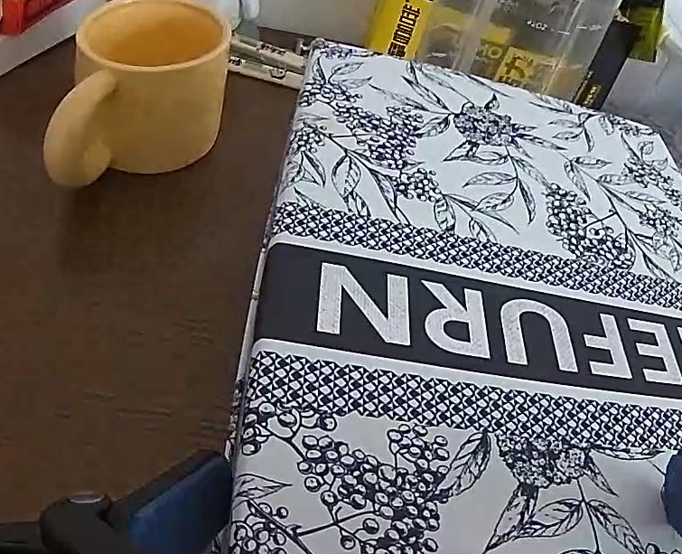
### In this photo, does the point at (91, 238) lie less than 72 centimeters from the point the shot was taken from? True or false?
True.

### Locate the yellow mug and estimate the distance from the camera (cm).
(153, 93), 34 centimeters

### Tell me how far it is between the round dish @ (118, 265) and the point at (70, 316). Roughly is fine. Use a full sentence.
I can't tell, because I don't see any round dish.

